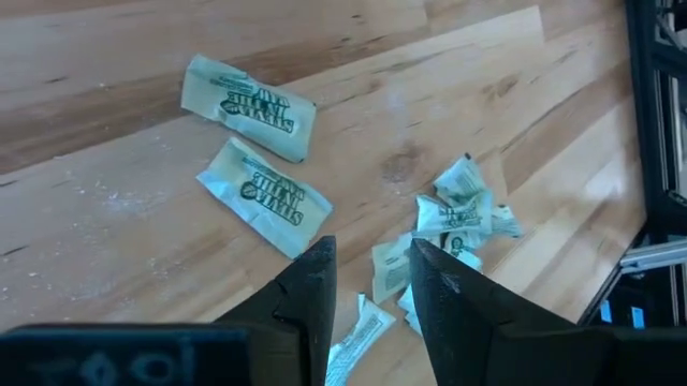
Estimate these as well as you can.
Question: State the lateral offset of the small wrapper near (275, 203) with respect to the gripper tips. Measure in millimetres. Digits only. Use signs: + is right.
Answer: -43

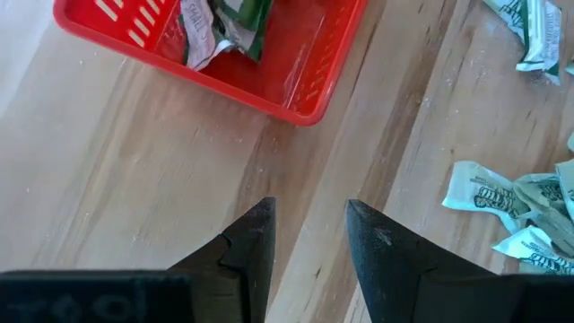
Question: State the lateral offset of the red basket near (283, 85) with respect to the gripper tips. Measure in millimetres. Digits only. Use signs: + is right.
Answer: -14

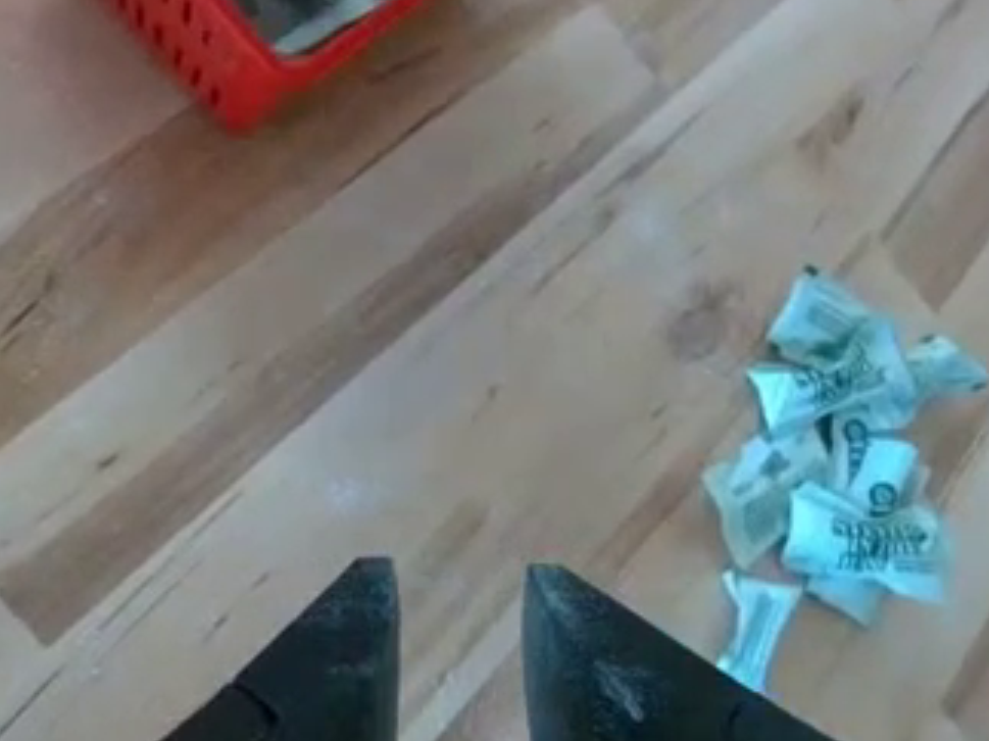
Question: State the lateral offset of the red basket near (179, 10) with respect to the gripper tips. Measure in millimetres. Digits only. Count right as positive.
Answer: -61

